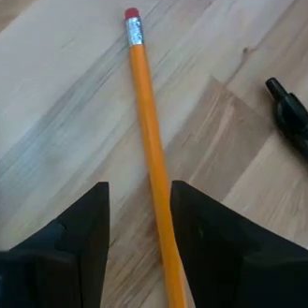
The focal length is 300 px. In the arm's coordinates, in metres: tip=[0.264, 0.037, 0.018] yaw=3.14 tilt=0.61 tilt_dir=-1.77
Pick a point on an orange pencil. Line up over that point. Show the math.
Orange pencil: pixel (149, 149)
Where the gripper would land: (133, 199)
Error right in the picture ≈ 0.007 m
Error up in the picture ≈ 0.022 m
Picture right, in the arm's axes = (cos(yaw), sin(yaw)) = (cos(3.14), sin(3.14)) = (-1.000, 0.002)
Picture up, in the arm's axes = (-sin(yaw), cos(yaw)) = (-0.002, -1.000)
Move = error right * picture right + error up * picture up = 0.007 * (-1.000, 0.002) + 0.022 * (-0.002, -1.000) = (-0.007, -0.022) m
Target = tip + move = (0.264, 0.037) + (-0.007, -0.022) = (0.257, 0.015) m
Distance to move = sqrt((-0.007)^2 + (-0.022)^2) = 0.023 m
Lined up to begin with (within 0.02 m)? 0.023 >= 0.02, so no
